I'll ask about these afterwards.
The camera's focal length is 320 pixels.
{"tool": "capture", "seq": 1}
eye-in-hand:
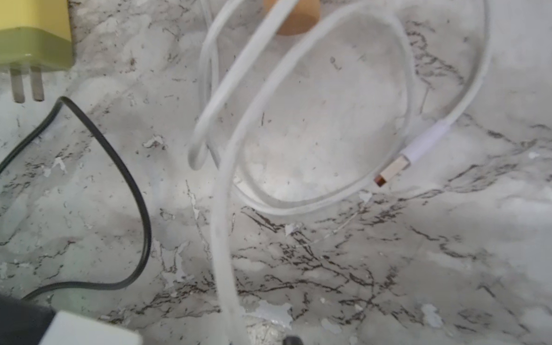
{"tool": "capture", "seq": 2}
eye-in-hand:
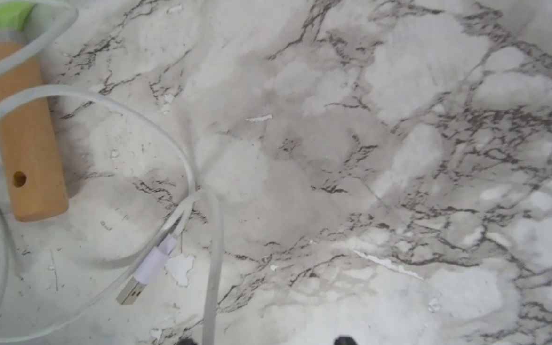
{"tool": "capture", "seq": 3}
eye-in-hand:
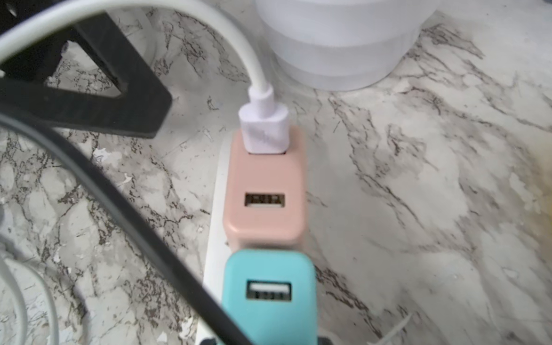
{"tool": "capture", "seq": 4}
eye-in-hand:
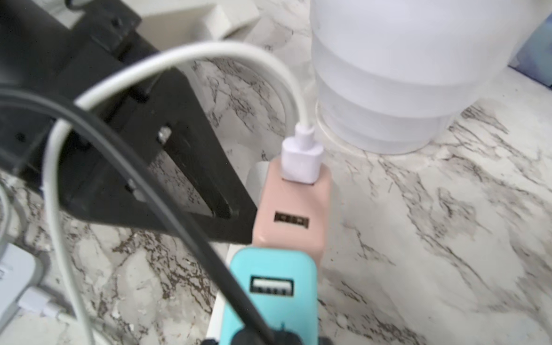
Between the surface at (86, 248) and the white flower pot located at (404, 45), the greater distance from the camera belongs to the surface at (86, 248).
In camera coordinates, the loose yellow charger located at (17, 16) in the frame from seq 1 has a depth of 14.1 cm.
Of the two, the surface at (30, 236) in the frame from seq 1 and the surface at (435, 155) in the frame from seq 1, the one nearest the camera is the surface at (435, 155) in the frame from seq 1.
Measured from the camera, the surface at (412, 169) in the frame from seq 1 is 14.7 cm away.
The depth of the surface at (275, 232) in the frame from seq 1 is 16.0 cm.
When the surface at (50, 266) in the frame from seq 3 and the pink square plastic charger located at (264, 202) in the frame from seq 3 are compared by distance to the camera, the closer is the pink square plastic charger located at (264, 202) in the frame from seq 3.
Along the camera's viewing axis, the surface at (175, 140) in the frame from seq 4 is 13.3 cm out.
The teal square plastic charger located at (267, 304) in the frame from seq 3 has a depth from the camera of 8.0 cm.
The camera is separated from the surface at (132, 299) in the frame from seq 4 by 16.3 cm.
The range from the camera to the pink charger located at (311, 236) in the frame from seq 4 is 11.4 cm.
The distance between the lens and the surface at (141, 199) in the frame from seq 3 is 18.3 cm.
